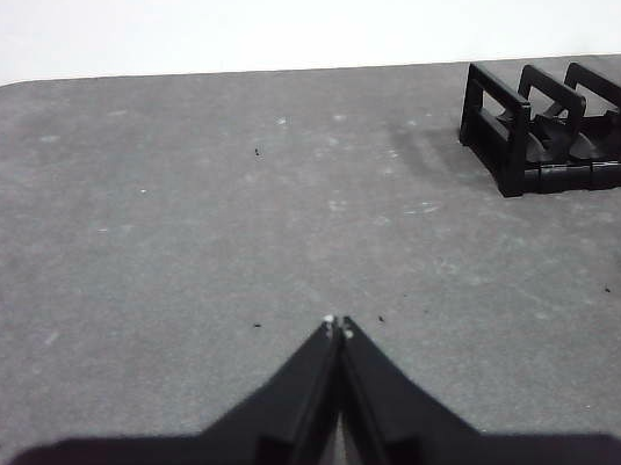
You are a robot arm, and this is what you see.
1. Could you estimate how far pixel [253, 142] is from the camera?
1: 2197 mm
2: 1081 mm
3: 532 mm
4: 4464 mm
3
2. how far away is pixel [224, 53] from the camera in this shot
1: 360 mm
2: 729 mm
2
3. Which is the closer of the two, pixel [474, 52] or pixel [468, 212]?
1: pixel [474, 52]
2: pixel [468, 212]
2
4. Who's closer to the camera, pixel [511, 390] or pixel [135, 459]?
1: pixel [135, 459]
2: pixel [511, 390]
1
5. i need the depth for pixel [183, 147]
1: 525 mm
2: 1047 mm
1
